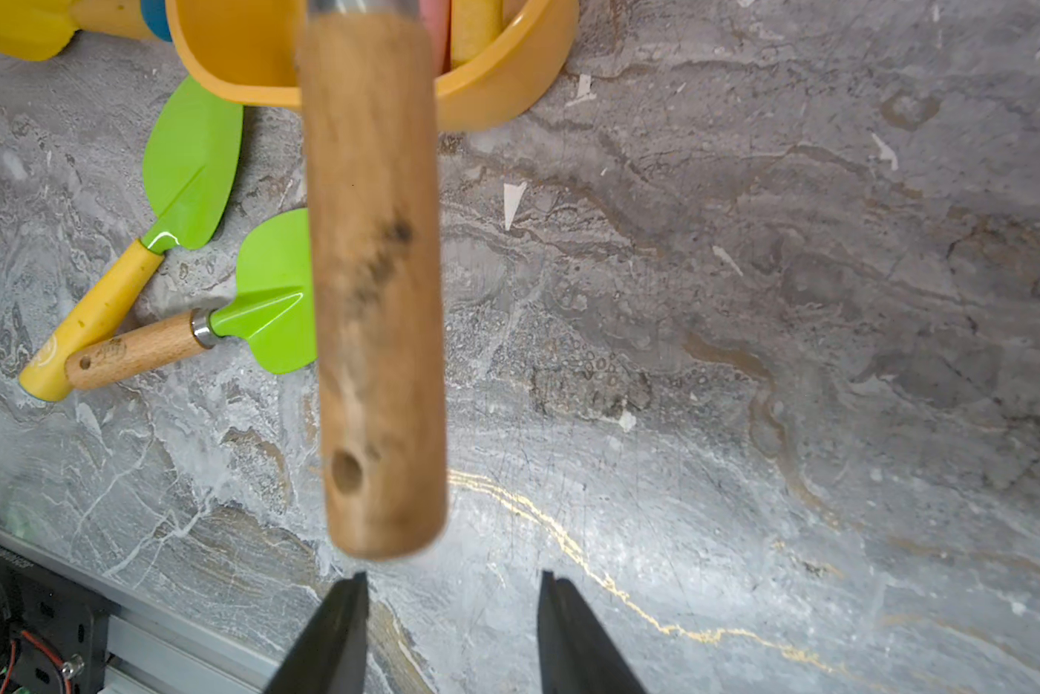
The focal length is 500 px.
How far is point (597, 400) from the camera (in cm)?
19.8
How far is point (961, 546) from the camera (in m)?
0.156
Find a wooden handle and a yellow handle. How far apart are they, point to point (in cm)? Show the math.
Wooden handle: pixel (161, 343), depth ≈ 26.0 cm
Yellow handle: pixel (92, 322), depth ≈ 27.9 cm
Gap across the image ≈ 5.1 cm
Depth gap = 27.9 − 26.0 = 1.9 cm
Straight-line distance = √(gap across the image² + depth gap²) = √(5.1² + 1.9²) = 5.4 cm
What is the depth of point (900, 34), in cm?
16.2
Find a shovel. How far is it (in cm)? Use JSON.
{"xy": [191, 154], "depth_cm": 27.5}
